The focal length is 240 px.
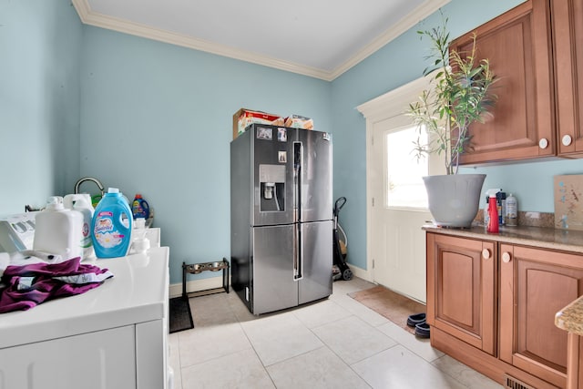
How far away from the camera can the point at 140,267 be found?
2.86 feet

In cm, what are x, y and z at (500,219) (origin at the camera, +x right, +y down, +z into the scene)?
(156, 18, 180)

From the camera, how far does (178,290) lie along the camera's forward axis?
274 cm

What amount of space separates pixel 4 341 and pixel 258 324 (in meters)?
1.90

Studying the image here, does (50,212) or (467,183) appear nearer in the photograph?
(50,212)

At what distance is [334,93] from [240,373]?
359cm

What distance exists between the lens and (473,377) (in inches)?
58.4

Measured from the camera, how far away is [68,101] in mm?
2070

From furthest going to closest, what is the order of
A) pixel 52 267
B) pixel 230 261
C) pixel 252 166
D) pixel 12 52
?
1. pixel 230 261
2. pixel 252 166
3. pixel 12 52
4. pixel 52 267

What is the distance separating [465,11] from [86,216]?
308cm

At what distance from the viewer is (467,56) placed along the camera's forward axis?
162cm

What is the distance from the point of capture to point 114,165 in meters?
2.48

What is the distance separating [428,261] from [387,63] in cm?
226

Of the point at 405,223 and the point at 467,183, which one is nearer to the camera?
the point at 467,183

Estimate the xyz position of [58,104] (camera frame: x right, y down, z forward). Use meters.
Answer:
(-1.79, -0.69, 1.86)

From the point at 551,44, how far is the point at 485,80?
0.31m

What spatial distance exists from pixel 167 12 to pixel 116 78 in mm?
848

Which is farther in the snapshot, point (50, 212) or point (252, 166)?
point (252, 166)

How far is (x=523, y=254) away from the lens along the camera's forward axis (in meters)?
1.29

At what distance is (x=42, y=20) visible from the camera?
62.2 inches

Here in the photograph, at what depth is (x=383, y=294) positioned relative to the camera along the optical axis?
8.81 ft

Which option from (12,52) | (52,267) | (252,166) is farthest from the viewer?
(252,166)

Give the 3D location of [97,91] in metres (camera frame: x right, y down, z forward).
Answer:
(-1.94, -1.03, 2.42)
